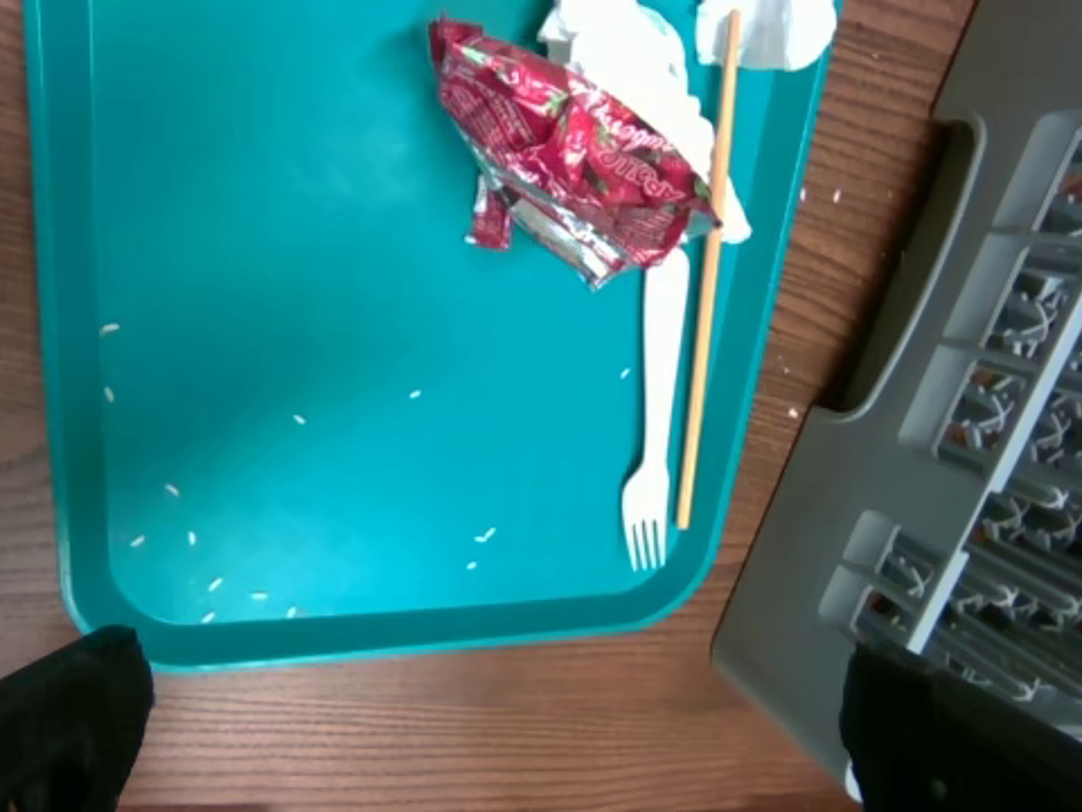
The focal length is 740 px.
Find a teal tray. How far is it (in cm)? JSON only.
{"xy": [258, 170], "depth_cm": 26.9}
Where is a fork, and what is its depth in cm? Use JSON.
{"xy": [672, 283], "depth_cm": 33.1}
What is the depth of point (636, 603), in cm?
38.3
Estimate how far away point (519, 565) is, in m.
0.360
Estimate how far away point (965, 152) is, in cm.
34.3
